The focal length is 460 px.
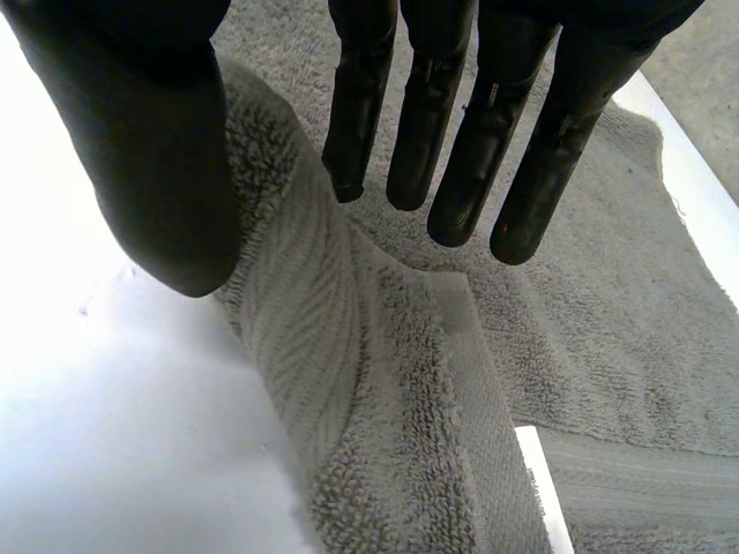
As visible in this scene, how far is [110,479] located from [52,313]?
0.046 m

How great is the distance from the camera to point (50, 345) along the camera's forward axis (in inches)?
4.53

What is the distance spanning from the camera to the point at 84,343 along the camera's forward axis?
0.119m

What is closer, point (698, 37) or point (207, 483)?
point (207, 483)

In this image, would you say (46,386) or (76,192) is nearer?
(46,386)

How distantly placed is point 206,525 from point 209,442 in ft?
0.064

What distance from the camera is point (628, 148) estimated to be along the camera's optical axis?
36.2cm

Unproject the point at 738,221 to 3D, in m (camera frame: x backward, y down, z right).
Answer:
(-0.497, -0.058, 0.411)

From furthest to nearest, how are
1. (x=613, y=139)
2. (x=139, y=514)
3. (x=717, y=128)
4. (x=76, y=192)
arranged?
1. (x=717, y=128)
2. (x=613, y=139)
3. (x=76, y=192)
4. (x=139, y=514)

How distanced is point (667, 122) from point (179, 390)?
0.664 metres

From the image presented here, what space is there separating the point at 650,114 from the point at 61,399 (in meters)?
0.657

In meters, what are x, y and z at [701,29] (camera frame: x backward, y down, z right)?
(-0.584, -0.316, 0.435)

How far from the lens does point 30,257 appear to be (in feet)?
0.404

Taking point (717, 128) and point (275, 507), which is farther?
point (717, 128)

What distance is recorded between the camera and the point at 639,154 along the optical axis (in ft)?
1.202

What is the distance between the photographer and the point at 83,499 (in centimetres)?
10.3

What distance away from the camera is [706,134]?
56.4 cm

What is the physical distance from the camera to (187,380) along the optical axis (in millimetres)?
125

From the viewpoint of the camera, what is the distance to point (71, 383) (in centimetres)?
11.3

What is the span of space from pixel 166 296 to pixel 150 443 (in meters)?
0.042

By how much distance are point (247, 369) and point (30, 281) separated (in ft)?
0.205

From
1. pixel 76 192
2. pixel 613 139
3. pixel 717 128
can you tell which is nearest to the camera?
pixel 76 192

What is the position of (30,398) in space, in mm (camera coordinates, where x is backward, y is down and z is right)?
(-108, 30, -80)
